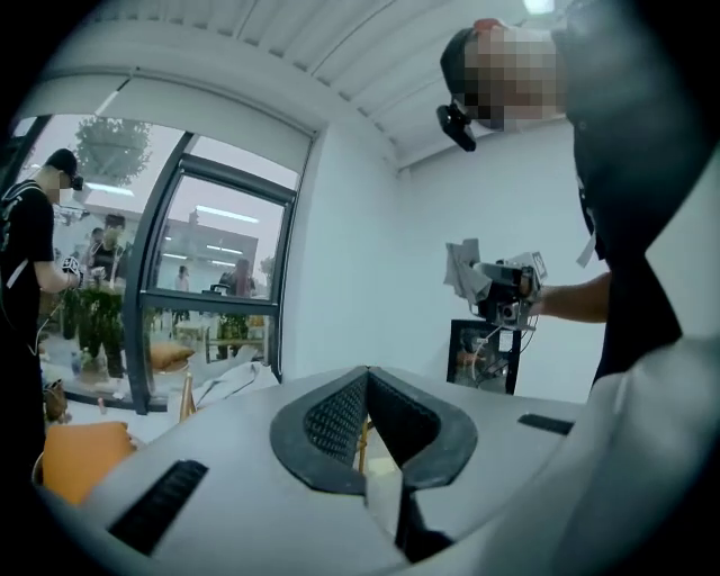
How far off is the point at (378, 204) from whoever took this picture? Use cm. Answer in JSON. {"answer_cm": 143}
From this vantage point, how far off is the point at (228, 316)? Use cm. Answer in JSON. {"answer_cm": 90}
What's the range from the camera to the point at (389, 412)? Use cm. Answer in JSON. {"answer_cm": 8}
Can you tell me which is farther away, the point at (366, 219) or the point at (399, 183)? Answer in JSON. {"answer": "point at (399, 183)"}
From where the camera stands, is the point at (450, 237) or the point at (257, 300) closer? Answer in JSON. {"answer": "point at (257, 300)"}
